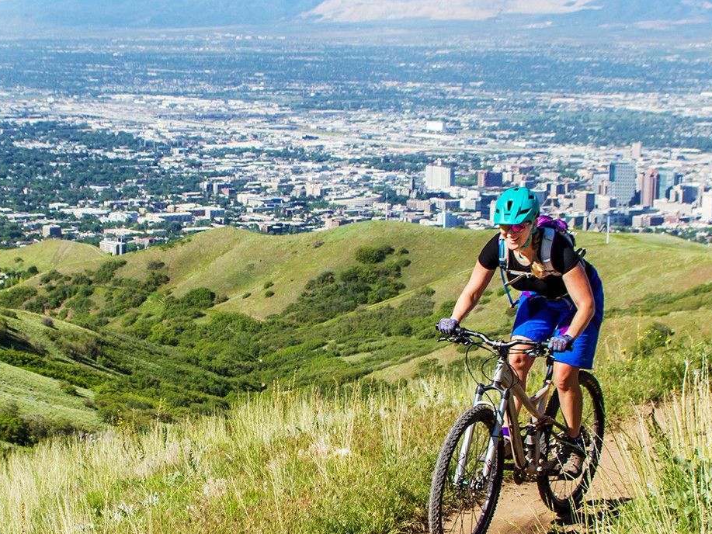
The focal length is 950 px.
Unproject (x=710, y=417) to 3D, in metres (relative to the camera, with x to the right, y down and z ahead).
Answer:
(1.81, 0.78, 4.95)

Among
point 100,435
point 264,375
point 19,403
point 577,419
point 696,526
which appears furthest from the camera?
point 264,375

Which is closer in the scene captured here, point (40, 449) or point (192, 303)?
point (40, 449)

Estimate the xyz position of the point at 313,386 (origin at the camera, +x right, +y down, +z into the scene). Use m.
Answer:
(-0.42, 1.15, 9.02)

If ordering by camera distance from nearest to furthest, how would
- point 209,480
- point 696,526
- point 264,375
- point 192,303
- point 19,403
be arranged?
1. point 696,526
2. point 209,480
3. point 19,403
4. point 264,375
5. point 192,303

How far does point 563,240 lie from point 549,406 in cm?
100

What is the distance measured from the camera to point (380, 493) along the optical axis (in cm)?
561

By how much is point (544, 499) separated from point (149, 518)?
7.67 feet

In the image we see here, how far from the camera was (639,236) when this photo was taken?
68.1 m

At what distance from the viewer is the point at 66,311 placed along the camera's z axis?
73654 millimetres

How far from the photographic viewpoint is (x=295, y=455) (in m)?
6.63

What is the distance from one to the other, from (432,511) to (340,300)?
193 feet

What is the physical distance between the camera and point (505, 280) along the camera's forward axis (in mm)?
5276

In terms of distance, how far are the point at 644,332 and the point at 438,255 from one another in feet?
193

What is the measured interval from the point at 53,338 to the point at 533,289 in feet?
154

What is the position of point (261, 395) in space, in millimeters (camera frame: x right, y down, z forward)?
(-886, 1199, 8736)

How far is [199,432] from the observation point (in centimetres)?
824

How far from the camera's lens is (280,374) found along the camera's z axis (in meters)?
50.4

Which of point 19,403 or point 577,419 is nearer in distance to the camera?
point 577,419

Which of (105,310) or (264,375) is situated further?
(105,310)

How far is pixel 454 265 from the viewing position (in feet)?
217

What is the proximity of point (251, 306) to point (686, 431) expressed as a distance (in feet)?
211

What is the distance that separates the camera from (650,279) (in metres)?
47.5
